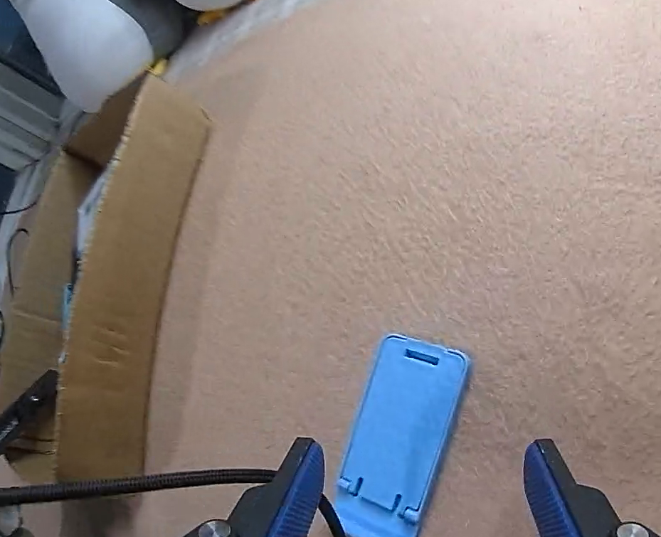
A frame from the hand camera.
depth to the spot at pixel (376, 385): 159 millimetres
further back: the spot at pixel (188, 53) or the spot at pixel (399, 76): The spot at pixel (188, 53)
farther-by the spot at pixel (82, 195) vs the spot at pixel (339, 303): 176 millimetres
the spot at pixel (399, 76) to the spot at pixel (82, 195) dist: 304 millimetres
the spot at pixel (514, 258) depth from viewpoint: 151 millimetres
line length the spot at pixel (188, 53) to the spot at pixel (517, 254): 409 millimetres
the spot at pixel (517, 254) camera depth: 151 millimetres
